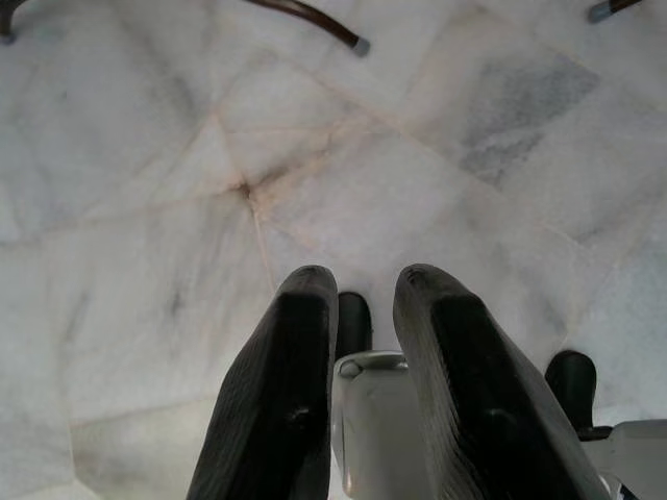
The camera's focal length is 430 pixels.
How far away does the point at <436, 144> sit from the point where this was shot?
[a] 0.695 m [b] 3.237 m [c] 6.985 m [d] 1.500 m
a

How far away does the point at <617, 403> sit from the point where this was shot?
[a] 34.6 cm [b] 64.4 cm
b

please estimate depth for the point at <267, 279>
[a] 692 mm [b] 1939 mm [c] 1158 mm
a

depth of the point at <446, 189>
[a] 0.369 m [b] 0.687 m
b

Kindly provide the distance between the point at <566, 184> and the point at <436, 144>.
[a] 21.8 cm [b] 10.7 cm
a

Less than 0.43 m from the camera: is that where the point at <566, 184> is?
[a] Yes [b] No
b

